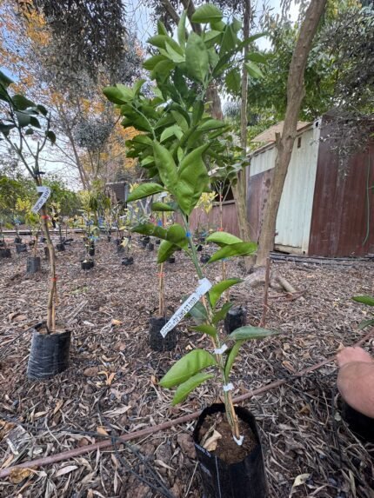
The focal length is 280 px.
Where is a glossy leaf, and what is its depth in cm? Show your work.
Pixel: (191, 179)
Edges: (184, 212), (198, 147)
Size in pixels = √((198 − 184)² + (212 − 147)²) = 66 px
Actual size ≈ 13.9 cm
Distance = focal length × actual size / size in pixels = 280 × 13.9 / 66 = 59.0 cm
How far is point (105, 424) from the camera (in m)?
0.973
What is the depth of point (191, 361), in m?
0.617
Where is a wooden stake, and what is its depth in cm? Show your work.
Pixel: (265, 293)
Edges: (263, 326), (269, 257)
Size in pixels = √((269 − 263)² + (326 − 257)²) = 69 px
Actual size ≈ 34.1 cm
Distance = focal length × actual size / size in pixels = 280 × 34.1 / 69 = 138.4 cm
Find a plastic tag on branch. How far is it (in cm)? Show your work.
Pixel: (186, 306)
Edges: (161, 335), (208, 280)
Size in pixels = √((208 − 161)² + (335 − 280)²) = 72 px
Actual size ≈ 16.2 cm
Distance = focal length × actual size / size in pixels = 280 × 16.2 / 72 = 63.0 cm
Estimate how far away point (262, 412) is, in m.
0.983
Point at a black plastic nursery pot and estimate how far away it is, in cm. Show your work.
Pixel: (48, 355)
Edges: (32, 379), (65, 330)
Size in pixels = √((65 − 32)² + (379 − 330)²) = 59 px
Actual size ≈ 23.7 cm
Distance = focal length × actual size / size in pixels = 280 × 23.7 / 59 = 112.5 cm
